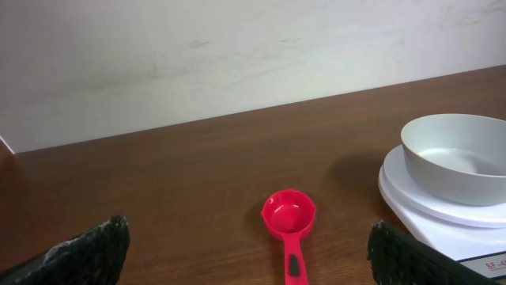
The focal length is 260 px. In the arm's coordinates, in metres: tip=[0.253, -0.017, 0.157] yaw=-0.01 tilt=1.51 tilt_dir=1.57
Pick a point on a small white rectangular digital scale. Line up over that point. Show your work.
Small white rectangular digital scale: pixel (427, 213)
Where the gripper would land: below the picture
Offset right in the picture ≈ 0.157 m
Offset up in the picture ≈ 0.125 m
Picture right, in the arm's axes = (cos(yaw), sin(yaw)) = (cos(-0.01), sin(-0.01)) = (1.000, -0.010)
Picture up, in the arm's axes = (-sin(yaw), cos(yaw)) = (0.010, 1.000)
Move = offset right * picture right + offset up * picture up = 0.157 * (1.000, -0.010) + 0.125 * (0.010, 1.000) = (0.158, 0.123) m
Goal = tip + move = (0.253, -0.017) + (0.158, 0.123) = (0.411, 0.106) m
Length of the move = sqrt(0.158^2 + 0.123^2) = 0.200 m
Lined up before moving (within 0.02 m)? 0.200 >= 0.02, so no
